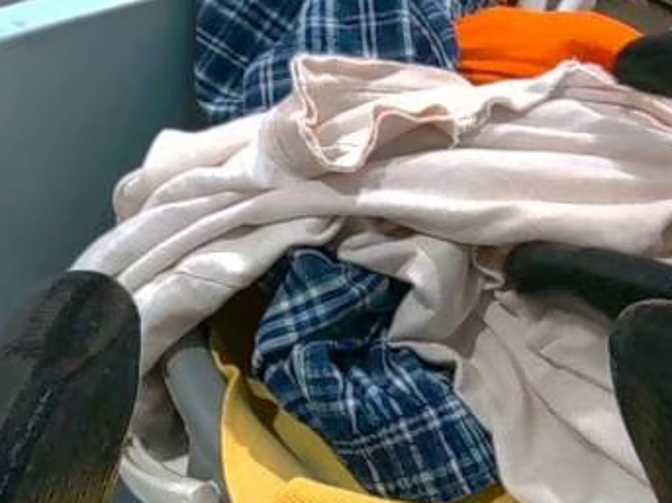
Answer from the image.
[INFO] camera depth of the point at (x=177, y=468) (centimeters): 27.8
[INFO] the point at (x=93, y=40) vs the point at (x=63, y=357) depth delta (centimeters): 25.6
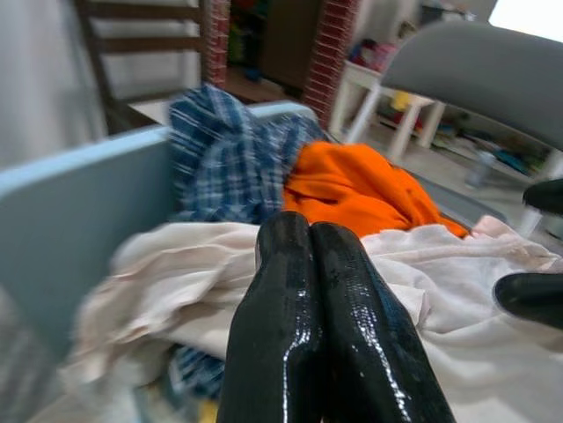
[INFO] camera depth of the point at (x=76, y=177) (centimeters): 26.1
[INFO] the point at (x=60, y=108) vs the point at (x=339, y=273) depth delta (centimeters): 84.4
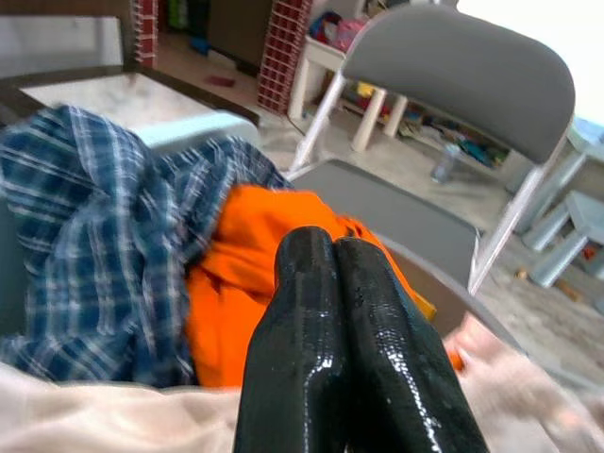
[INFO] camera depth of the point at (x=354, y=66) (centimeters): 75.4
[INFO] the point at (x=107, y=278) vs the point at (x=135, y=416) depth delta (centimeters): 3.9
